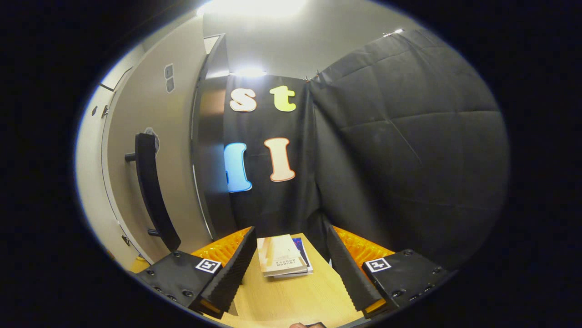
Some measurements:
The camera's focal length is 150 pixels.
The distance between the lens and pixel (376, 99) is 52.1cm.
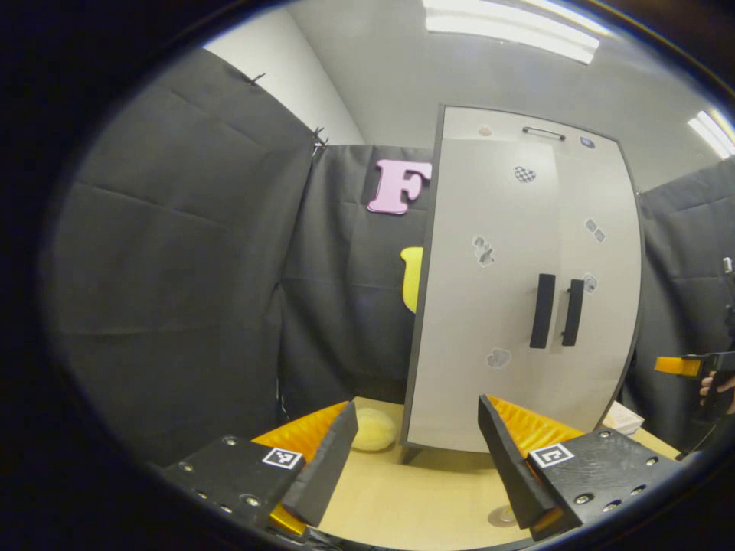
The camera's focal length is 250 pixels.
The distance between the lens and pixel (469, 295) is 45.6cm.
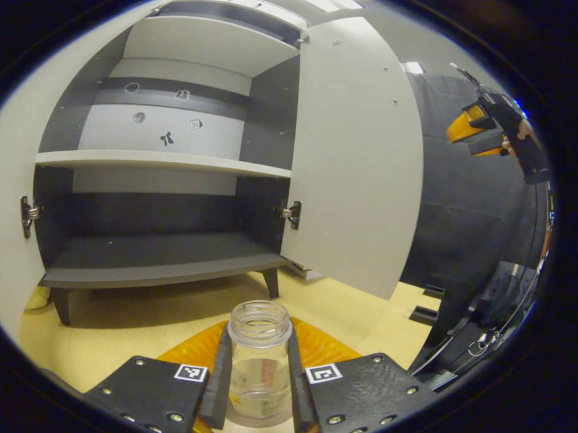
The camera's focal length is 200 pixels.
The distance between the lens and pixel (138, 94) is 34.1cm.
